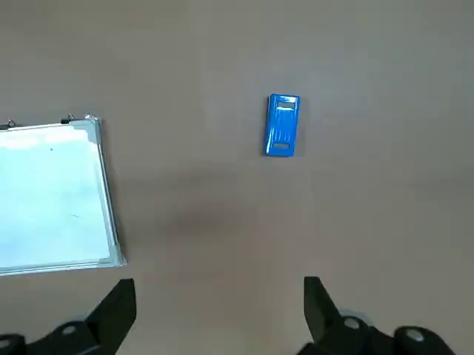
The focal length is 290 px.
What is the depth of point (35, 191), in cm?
55.6
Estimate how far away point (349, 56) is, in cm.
52.0
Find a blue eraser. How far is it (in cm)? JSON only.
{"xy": [284, 106], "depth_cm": 50.8}
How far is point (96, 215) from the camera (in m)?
0.564
